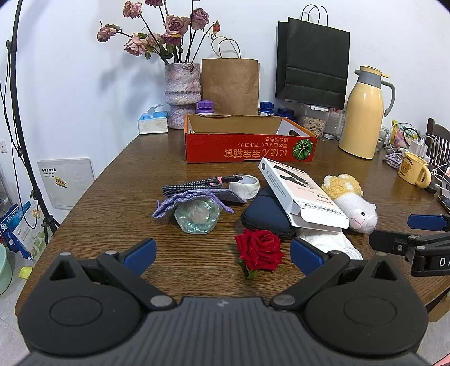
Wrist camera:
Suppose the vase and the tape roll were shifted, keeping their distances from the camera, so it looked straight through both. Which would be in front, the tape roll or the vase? the tape roll
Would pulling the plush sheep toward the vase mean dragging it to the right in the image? no
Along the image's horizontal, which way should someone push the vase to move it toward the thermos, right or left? right
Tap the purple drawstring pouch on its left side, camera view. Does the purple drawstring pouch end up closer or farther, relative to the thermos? closer
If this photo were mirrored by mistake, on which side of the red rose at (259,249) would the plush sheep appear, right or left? left
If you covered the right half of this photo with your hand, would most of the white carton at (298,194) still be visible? no
